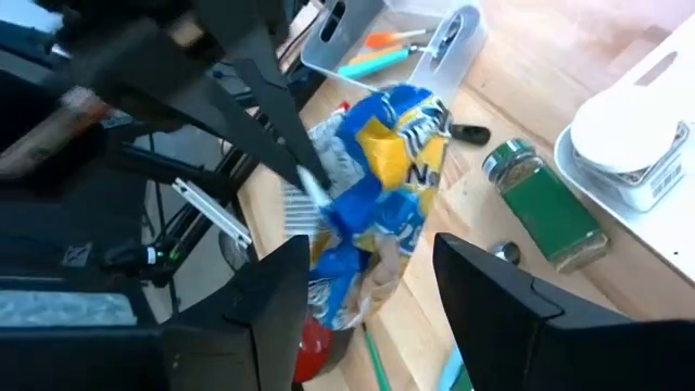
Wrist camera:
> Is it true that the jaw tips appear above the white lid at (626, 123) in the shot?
No.
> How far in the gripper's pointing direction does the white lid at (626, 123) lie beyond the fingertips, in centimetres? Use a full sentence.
The along-axis distance from the fingertips to the white lid at (626, 123) works out to 9.0 centimetres.
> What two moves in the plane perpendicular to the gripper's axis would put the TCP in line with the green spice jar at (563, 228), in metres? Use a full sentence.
The sideways and vertical offset from the gripper's axis to the green spice jar at (563, 228) is 0.144 metres to the right and 0.056 metres down.
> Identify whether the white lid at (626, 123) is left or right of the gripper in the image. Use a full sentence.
The side of the gripper that the white lid at (626, 123) is on is the right.
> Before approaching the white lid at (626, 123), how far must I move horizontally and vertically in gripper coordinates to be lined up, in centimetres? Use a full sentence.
To line the gripper up with the white lid at (626, 123) in its own frame, it should move 13.6 centimetres to the right and 2.6 centimetres up.
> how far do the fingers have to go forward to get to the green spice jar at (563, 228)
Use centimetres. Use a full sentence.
Moving straight along its axis, the tool tip reaches the level of the green spice jar at (563, 228) after 13.1 centimetres.
